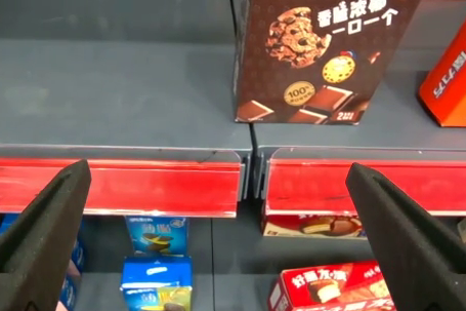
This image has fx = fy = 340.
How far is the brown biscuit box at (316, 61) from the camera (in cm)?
20.7
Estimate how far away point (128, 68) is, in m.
0.288
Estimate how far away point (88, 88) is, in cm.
27.1
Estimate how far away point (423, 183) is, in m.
0.227
